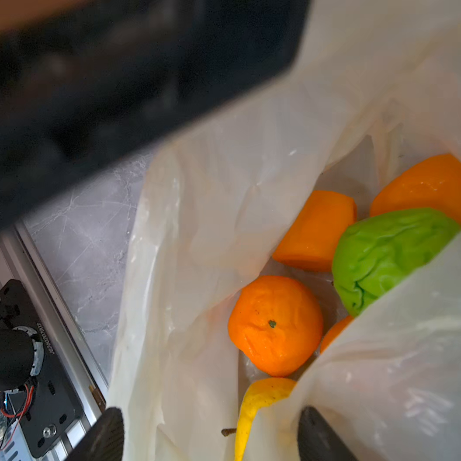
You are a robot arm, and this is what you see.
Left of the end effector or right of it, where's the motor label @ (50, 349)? Left.
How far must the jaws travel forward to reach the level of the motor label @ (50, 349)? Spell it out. Twenty centimetres.
